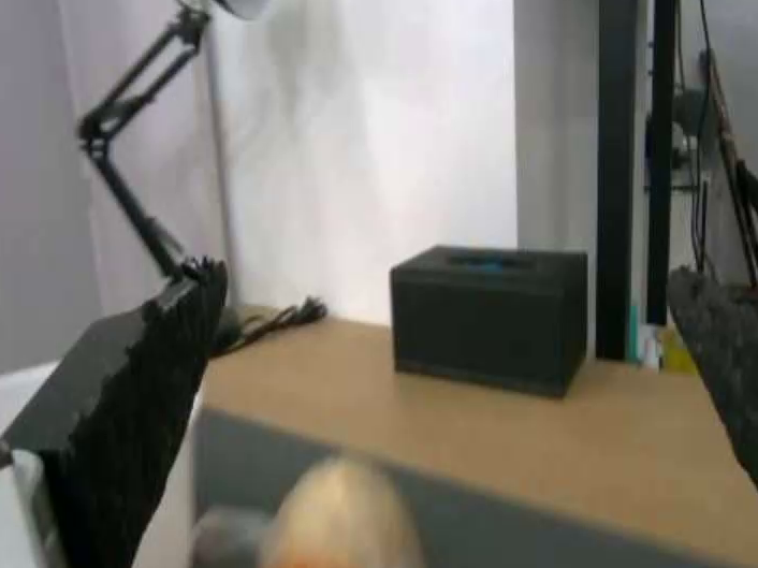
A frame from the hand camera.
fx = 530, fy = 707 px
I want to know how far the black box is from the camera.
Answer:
559 millimetres
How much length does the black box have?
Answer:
221 millimetres
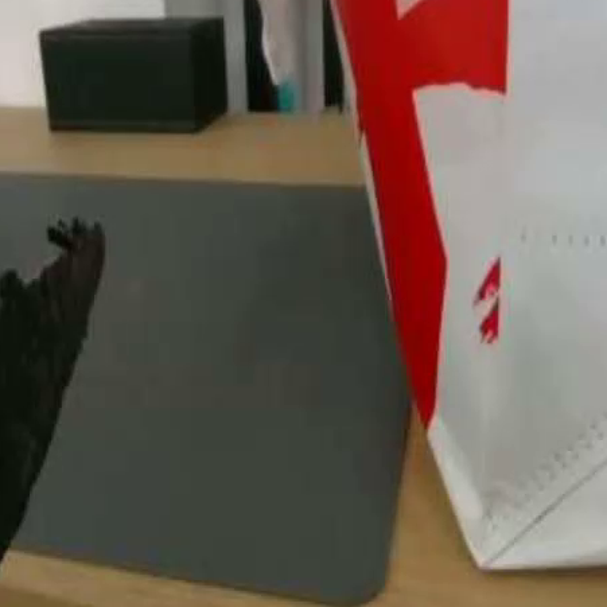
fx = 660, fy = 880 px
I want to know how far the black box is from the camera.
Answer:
794 millimetres
